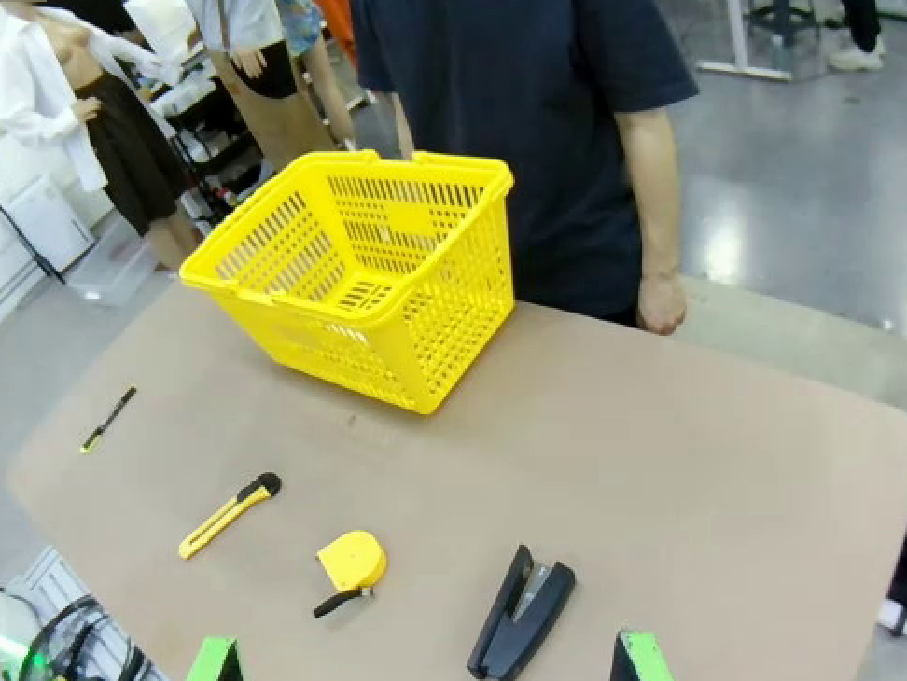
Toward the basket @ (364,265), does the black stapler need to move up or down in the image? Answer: up
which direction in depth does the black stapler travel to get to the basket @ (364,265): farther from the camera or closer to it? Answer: farther
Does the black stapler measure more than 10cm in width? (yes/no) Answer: No.
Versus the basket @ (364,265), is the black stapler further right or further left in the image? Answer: right
